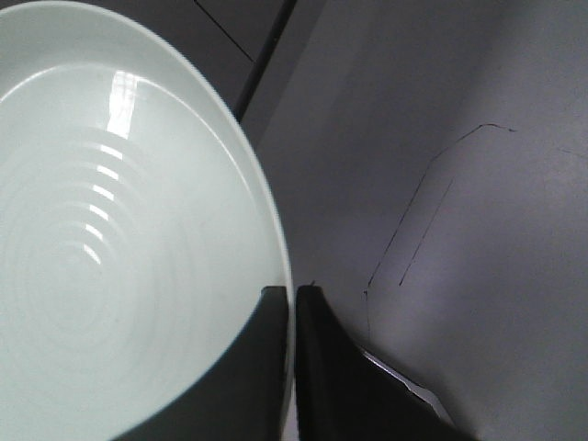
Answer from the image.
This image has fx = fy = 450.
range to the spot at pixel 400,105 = 1028 mm
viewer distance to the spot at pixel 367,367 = 78 mm
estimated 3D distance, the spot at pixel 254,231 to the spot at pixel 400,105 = 954 mm
